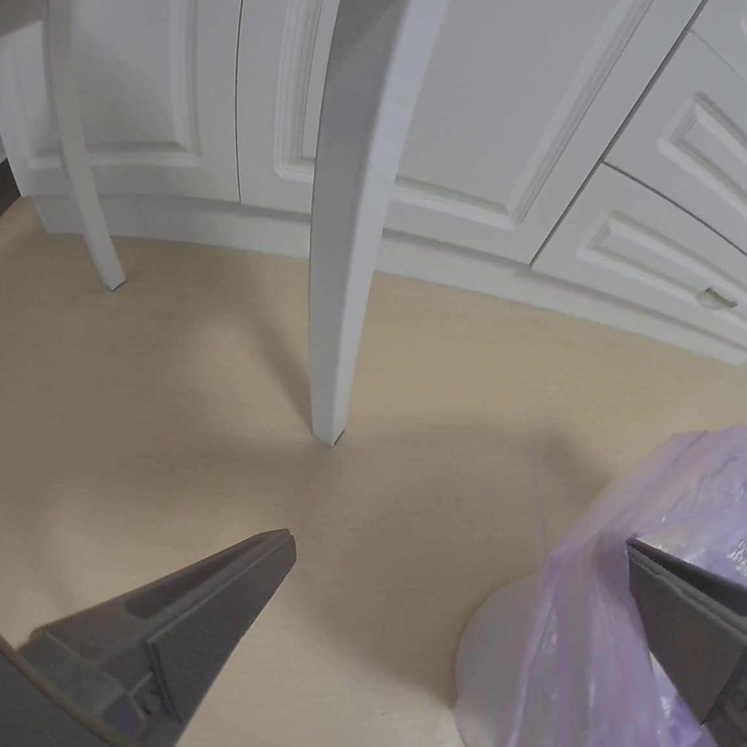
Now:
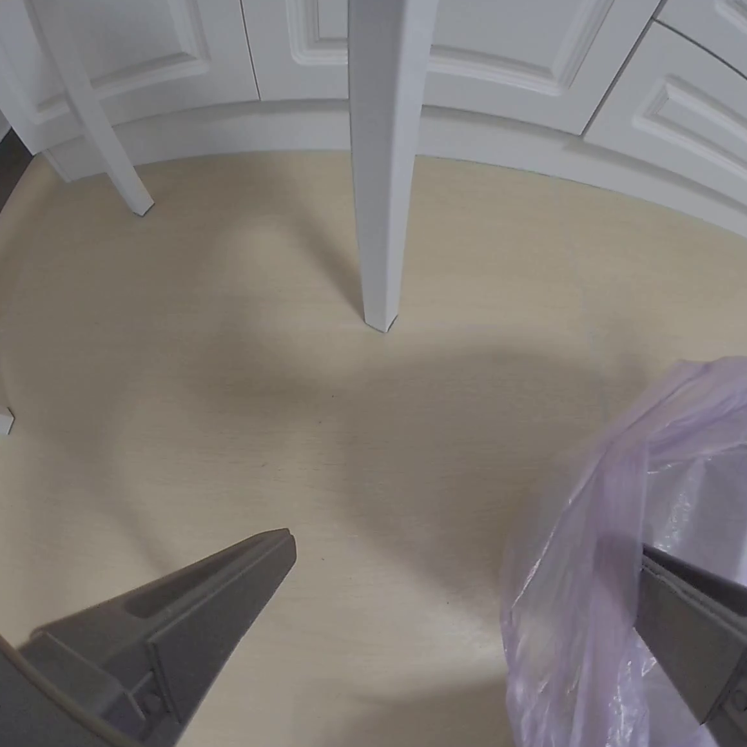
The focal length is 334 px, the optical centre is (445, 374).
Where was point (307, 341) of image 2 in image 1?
[256, 446]
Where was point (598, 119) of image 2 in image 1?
[546, 250]
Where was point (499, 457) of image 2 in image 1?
[437, 572]
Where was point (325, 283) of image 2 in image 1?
[279, 390]
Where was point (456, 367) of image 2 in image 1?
[398, 482]
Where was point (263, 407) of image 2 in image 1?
[206, 506]
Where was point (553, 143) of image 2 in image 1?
[503, 269]
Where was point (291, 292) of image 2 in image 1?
[245, 395]
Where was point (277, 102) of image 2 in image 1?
[256, 206]
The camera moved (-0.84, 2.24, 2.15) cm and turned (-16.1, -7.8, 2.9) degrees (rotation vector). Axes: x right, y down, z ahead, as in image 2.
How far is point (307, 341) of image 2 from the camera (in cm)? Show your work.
In image 1: (256, 446)
Lens distortion: too large to triangulate
Depth by eye ~ 31.3 cm
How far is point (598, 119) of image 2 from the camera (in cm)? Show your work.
In image 1: (546, 250)
Lens distortion: too large to triangulate
Depth by eye ~ 33.6 cm
